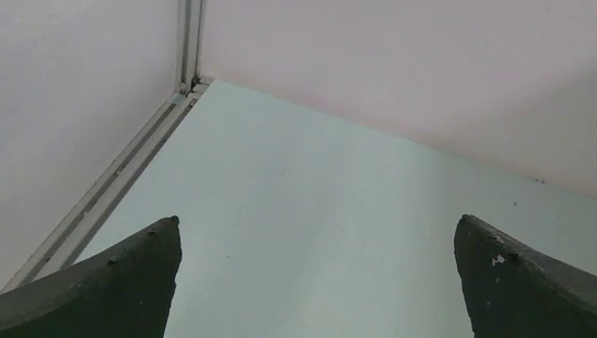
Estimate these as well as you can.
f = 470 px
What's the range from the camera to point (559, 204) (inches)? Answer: ~29.0 in
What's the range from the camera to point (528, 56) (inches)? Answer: ~26.2 in
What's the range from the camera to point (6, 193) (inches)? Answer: ~18.0 in
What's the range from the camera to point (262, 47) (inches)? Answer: ~29.7 in
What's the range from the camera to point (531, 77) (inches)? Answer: ~26.9 in
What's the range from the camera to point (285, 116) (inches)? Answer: ~29.8 in
